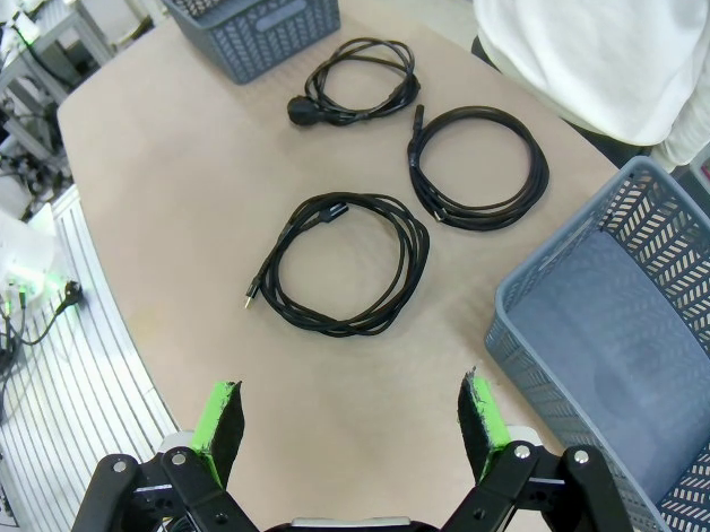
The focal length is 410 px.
Please tell me the depth of pixel (531,426) as seen from the camera. (Unit: inches) Leave out the unit.
13.7
Pixel (358,434) vs pixel (76,429): is the first one nearer the camera?
Yes
Work out how far pixel (321,211) is from the camera's viewpoint. (Unit: inches) Leave out the unit.
17.9
Pixel (531,426) and pixel (321,211): distance, in inches? Leave out the unit.
12.5
How long would a straight line from pixel (76,429) to pixel (358,434) be, in inches? Leave out the unit.
21.0
